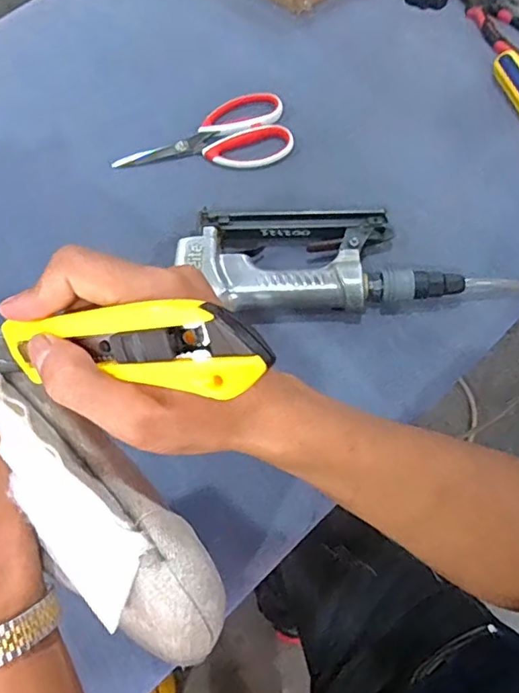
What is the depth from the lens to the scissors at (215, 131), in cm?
58.4
